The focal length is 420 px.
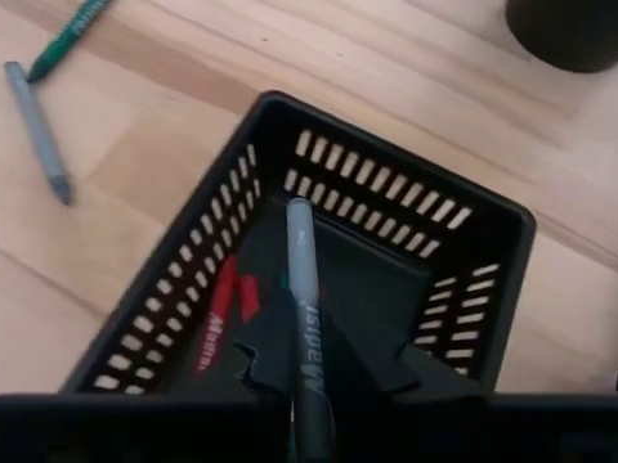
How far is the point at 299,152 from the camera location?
177 millimetres

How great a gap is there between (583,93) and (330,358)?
26.9 cm

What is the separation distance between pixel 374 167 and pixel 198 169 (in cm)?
8.8

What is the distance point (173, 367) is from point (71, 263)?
0.218ft

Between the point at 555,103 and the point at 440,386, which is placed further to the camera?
the point at 555,103

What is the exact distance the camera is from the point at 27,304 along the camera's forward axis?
0.17 meters

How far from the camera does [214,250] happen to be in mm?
160

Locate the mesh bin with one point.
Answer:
(468, 278)

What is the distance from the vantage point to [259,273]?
0.606 ft

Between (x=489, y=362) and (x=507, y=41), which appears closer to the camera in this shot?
(x=489, y=362)

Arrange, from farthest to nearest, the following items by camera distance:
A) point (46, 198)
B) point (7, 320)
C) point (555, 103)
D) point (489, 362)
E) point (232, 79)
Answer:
point (555, 103) > point (232, 79) > point (46, 198) > point (7, 320) > point (489, 362)

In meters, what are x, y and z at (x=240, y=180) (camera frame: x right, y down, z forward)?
(-0.027, -0.020, 0.160)

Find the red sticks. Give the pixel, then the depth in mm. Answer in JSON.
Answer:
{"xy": [219, 320], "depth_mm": 167}

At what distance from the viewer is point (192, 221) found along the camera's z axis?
0.446 feet

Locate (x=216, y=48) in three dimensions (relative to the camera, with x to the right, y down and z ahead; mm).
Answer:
(-53, -105, 237)

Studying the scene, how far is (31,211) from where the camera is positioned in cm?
18.1

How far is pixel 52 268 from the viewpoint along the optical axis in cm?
17.3

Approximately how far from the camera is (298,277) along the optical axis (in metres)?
0.10

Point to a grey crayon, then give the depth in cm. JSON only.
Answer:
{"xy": [303, 309], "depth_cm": 9.6}

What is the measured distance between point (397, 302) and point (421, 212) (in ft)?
0.14
